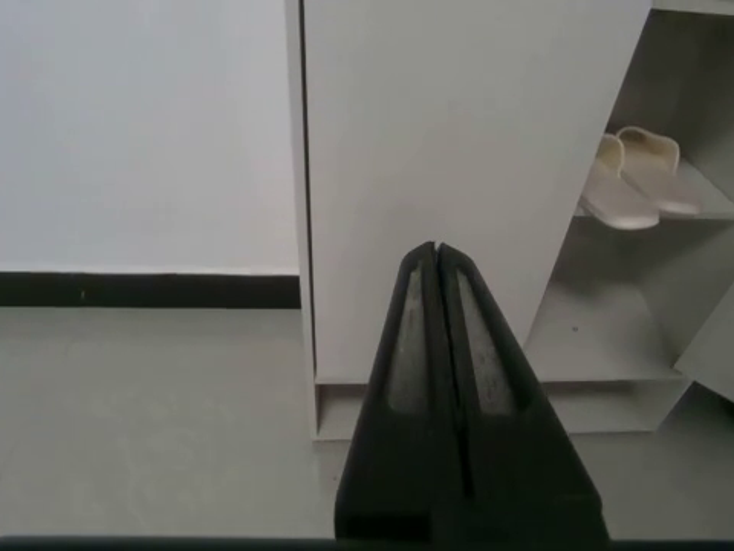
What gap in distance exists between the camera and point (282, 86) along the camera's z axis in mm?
557

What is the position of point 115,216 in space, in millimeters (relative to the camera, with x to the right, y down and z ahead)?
(-318, -75, 656)

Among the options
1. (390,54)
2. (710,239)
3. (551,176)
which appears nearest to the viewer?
(390,54)

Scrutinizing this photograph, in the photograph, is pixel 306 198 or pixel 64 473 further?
pixel 64 473

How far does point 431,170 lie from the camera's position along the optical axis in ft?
1.16

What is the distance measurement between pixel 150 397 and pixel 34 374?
0.16m

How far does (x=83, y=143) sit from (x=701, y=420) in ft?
2.79

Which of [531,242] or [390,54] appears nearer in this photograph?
[390,54]

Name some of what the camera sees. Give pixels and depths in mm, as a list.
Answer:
- grey tiled floor (107, 414): 623 mm

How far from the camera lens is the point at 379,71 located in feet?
1.00

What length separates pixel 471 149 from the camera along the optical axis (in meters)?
0.34

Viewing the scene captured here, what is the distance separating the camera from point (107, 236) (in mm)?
674

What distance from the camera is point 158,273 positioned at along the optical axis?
2.333 ft

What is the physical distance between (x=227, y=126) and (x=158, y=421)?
0.36m

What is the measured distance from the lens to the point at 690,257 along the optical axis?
55.1 cm

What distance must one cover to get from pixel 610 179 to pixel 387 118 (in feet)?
0.91

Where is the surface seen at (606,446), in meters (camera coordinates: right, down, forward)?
(0.301, 0.214, 0.611)

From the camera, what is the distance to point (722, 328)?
19.31 inches
